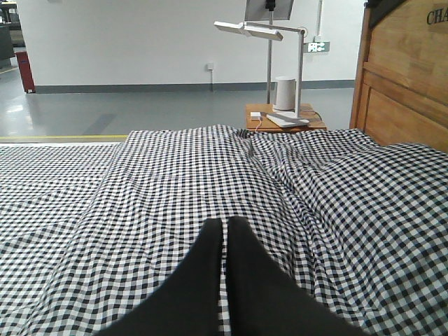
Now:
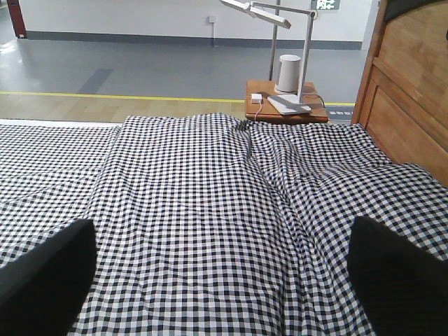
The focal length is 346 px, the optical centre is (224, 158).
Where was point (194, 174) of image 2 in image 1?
[197, 168]
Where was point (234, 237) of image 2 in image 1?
[239, 211]
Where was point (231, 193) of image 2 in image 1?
[234, 180]
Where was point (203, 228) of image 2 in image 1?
[208, 206]
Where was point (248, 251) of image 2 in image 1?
[254, 221]
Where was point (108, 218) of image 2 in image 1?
[112, 205]
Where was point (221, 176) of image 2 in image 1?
[224, 168]
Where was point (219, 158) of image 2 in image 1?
[221, 155]
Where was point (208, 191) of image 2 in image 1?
[212, 180]
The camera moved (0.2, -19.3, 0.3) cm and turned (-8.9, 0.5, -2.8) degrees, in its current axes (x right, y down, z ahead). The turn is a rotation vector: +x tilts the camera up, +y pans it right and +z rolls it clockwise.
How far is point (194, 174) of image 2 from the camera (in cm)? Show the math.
In image 1: (197, 168)
Lens distortion: small
With the camera's turn undone = (197, 168) rotated by (8.9, -0.5, 2.8) degrees = (195, 113)
Shift in y = 113 - 174 = -61 px
Pixels from centre = 113 - 158 = -45 px
Depth = (focal length × move down - pixels from centre × move ahead) / shift = (346 × (-19.3) - (-45) × 0.3) / (-61) = (-6677.8 - (-13.5)) / (-61) = -6664.3 / (-61) = 109.3 cm
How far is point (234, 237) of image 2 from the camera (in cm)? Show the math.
In image 1: (239, 211)
Lens distortion: small
With the camera's turn undone = (239, 211) rotated by (8.9, -0.5, 2.8) degrees = (235, 157)
Shift in y = 157 - 237 = -80 px
Pixels from centre = 157 - 158 = -1 px
Depth = (focal length × move down - pixels from centre × move ahead) / shift = (346 × (-19.3) - (-1) × 0.3) / (-80) = (-6677.8 - (-0.3)) / (-80) = -6677.5 / (-80) = 83.5 cm
